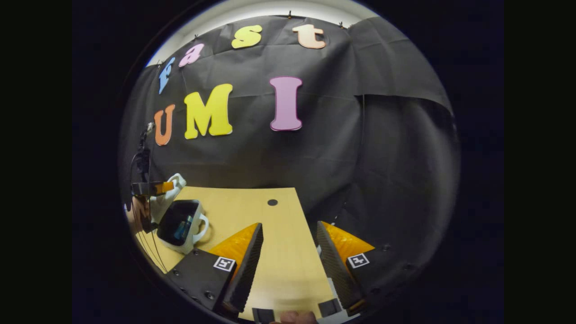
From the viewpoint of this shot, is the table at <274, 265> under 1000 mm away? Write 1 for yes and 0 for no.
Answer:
1
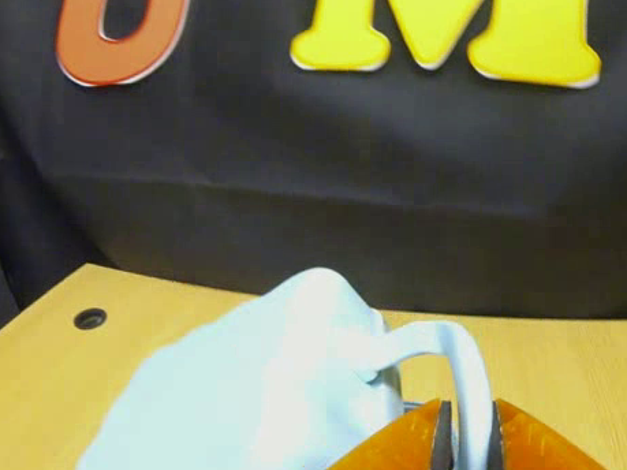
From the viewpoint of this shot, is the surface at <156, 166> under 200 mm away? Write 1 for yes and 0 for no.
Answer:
0
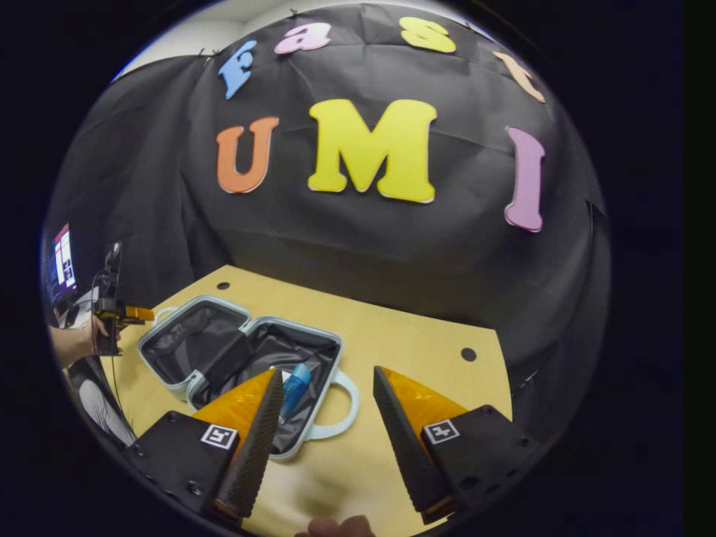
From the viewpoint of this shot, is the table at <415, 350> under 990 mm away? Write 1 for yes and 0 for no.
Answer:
1
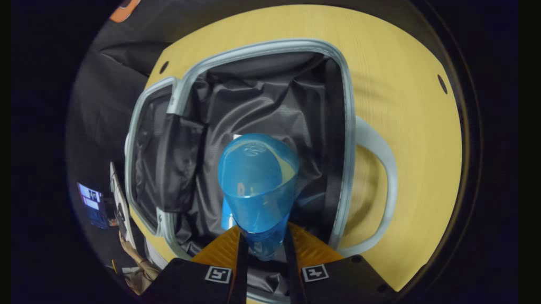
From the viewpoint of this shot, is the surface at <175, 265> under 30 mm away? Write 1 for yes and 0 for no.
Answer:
0
